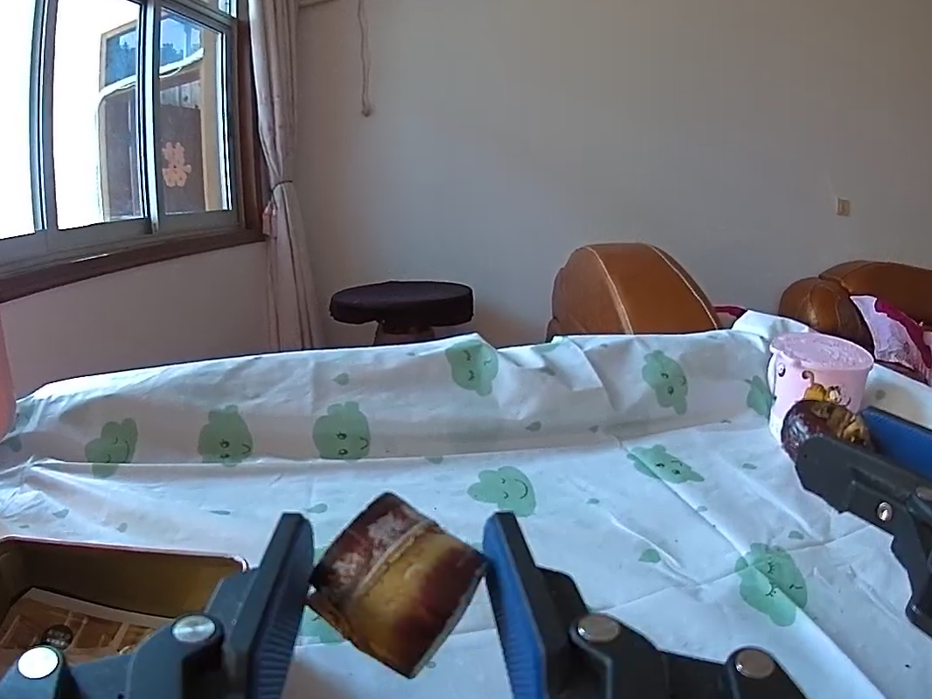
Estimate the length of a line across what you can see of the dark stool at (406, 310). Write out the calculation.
True size ≈ 56.1 cm
Edges: (332, 317), (473, 305)
Size in pixels = √((473 - 332)² + (317 - 305)²) = 142 px
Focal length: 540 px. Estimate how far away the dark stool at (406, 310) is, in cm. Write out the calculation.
Depth = focal length · true size / size in pixels = 540 · 56.1 / 142 = 213.3 cm
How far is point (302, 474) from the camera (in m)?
0.372
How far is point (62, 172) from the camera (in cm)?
124.9
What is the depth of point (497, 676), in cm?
19.7
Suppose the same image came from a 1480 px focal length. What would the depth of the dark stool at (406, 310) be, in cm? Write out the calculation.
Depth = focal length · true size / size in pixels = 1480 · 56.1 / 142 = 584.7 cm
